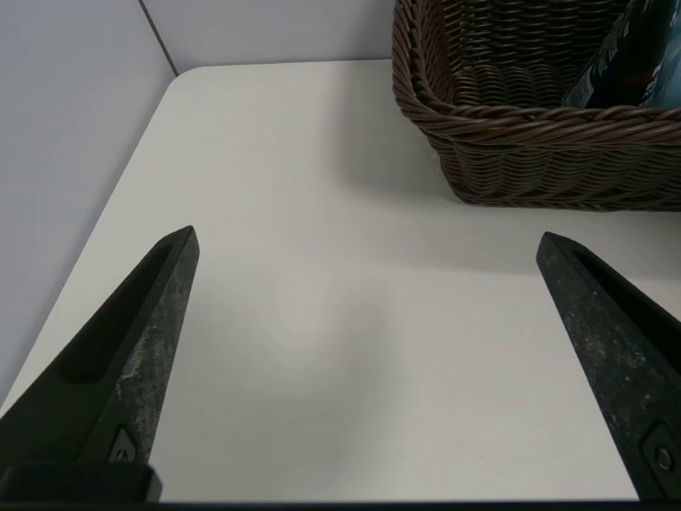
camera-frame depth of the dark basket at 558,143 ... 20.0 cm.
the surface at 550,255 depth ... 11.9 cm.
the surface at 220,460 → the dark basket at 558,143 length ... 22.2 cm.
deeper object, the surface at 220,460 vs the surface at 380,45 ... The surface at 380,45.
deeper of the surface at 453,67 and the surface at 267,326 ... The surface at 453,67.
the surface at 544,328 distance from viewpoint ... 24.8 cm.
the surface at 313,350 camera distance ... 26.0 cm.
